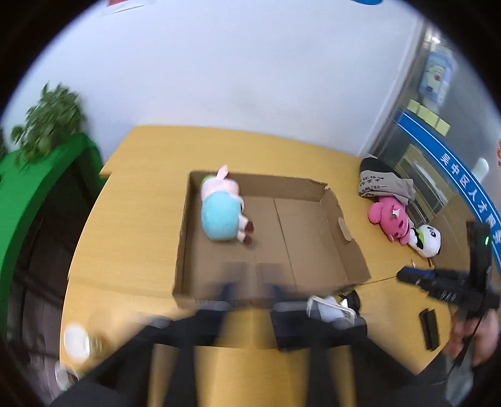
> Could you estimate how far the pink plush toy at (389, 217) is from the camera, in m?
0.593 meters
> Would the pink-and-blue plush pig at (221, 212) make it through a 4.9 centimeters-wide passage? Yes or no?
No
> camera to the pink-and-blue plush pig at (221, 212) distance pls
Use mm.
416 millimeters
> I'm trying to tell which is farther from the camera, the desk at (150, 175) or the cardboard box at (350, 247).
The desk
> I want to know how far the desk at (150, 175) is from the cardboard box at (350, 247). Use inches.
26.0 inches
